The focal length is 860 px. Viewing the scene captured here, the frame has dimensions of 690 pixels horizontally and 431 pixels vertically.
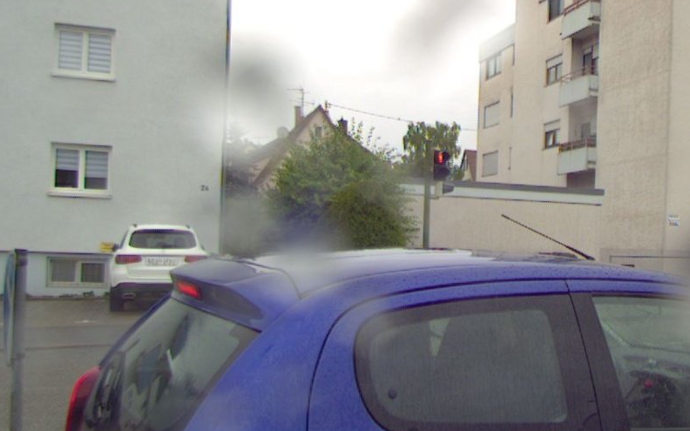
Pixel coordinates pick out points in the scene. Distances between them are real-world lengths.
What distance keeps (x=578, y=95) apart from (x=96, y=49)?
67.0 feet

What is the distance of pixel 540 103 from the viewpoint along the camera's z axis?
37.9 m

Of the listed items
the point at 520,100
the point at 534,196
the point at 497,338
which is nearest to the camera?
the point at 497,338

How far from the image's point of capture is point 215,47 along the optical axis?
70.5ft

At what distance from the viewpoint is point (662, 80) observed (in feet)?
92.9

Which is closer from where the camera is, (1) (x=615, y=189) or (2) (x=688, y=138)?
(2) (x=688, y=138)

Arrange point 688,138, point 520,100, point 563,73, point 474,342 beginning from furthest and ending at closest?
point 520,100 > point 563,73 > point 688,138 > point 474,342

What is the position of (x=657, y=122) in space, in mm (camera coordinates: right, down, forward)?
(10774, -3095, 28552)

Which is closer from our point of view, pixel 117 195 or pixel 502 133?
pixel 117 195

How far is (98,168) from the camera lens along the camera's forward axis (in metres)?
21.1

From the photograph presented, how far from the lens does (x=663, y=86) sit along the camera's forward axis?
28.3 meters

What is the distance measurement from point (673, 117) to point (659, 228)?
370 centimetres

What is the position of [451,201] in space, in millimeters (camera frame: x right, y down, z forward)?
(2506, -315, 19609)

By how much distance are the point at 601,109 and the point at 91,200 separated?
1995 cm

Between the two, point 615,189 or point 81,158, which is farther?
point 615,189

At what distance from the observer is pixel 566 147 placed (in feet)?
112

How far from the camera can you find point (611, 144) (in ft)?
104

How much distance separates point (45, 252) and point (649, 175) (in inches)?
761

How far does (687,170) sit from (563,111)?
27.0 ft

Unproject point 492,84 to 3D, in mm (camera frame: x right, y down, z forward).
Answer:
(8620, -7294, 49142)

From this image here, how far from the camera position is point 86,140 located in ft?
68.7

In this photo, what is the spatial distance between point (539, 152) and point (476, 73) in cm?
1506

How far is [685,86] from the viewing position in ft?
93.0
